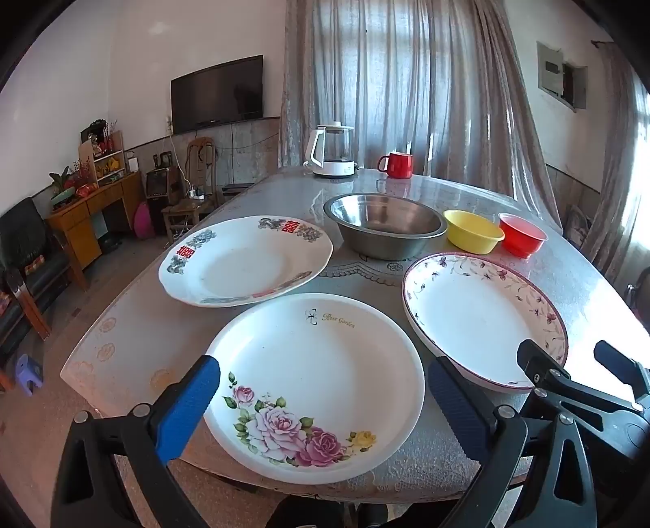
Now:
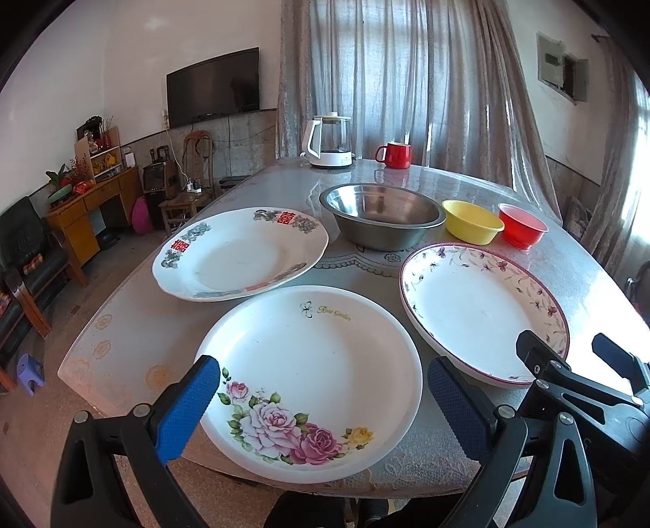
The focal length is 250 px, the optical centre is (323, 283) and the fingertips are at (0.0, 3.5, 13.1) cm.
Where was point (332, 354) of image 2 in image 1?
[336, 360]
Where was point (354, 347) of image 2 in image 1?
[357, 354]
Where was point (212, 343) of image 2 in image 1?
[219, 349]
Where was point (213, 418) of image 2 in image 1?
[219, 421]
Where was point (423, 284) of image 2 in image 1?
[425, 292]
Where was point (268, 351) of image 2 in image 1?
[273, 356]
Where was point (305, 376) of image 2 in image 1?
[310, 381]
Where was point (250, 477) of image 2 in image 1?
[252, 480]
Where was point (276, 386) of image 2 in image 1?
[281, 391]
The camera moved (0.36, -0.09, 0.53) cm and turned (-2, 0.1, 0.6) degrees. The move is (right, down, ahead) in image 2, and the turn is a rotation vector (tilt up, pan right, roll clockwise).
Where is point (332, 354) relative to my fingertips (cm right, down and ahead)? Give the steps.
Same point in image 1: (336, 360)
Lens distortion: small
Without the rotation = (336, 360) rotated by (2, -0.1, -0.6) degrees = (336, 350)
Disparity in x = 336 − 332 = 4 px, too small to triangulate
Depth by eye ≈ 18.4 cm
Right of the camera ≈ 0.7 cm
Down from the camera ≈ 5.4 cm
From the fingertips = (right, down, depth) − fingertips = (0.7, 5.4, 18.4) − (0.0, 3.5, 13.1) = (0.7, 1.9, 5.3) cm
Between the fingers? no
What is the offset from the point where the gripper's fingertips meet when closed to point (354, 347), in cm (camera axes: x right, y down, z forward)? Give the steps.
Same point in image 1: (357, 354)
Lens distortion: small
Without the rotation = (357, 354) rotated by (2, -0.1, -0.6) degrees = (357, 344)
Disparity in x = 357 − 354 = 3 px, too small to triangulate
Depth by eye ≈ 18.6 cm
Right of the camera ≈ 2.4 cm
Down from the camera ≈ 4.9 cm
From the fingertips = (right, down, depth) − fingertips = (2.4, 4.9, 18.6) − (0.0, 3.5, 13.1) = (2.4, 1.4, 5.5) cm
Between the fingers? no
